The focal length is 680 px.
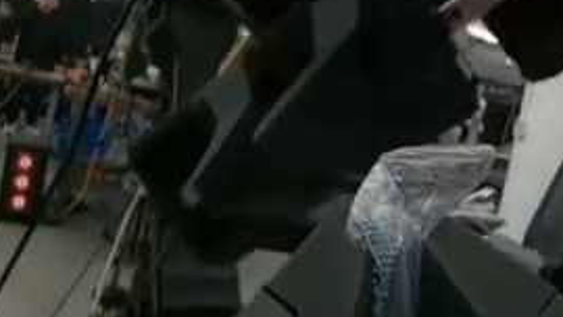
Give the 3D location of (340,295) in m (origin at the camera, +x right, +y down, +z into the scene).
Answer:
(0.007, 0.015, 0.076)

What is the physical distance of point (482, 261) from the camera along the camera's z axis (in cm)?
8.4

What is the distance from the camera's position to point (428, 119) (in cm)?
21.0

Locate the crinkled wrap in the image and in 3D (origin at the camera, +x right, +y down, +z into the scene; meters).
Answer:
[395,182], at (0.019, 0.004, 0.109)

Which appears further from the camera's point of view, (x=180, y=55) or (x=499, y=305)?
(x=180, y=55)

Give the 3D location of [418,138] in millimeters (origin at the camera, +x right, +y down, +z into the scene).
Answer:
(42, -6, 207)

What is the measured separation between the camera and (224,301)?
503 mm

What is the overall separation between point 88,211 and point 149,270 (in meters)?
4.098

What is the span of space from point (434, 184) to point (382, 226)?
0.015 m

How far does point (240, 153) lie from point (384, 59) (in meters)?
0.054

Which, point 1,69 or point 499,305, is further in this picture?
point 1,69

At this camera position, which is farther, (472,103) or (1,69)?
(1,69)

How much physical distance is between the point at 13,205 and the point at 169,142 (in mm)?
4021

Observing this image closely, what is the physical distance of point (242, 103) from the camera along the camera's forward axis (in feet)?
0.725

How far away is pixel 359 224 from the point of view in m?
0.099

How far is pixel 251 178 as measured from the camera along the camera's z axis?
191 millimetres

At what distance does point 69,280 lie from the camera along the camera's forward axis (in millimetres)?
3335

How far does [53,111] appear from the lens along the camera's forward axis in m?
5.191
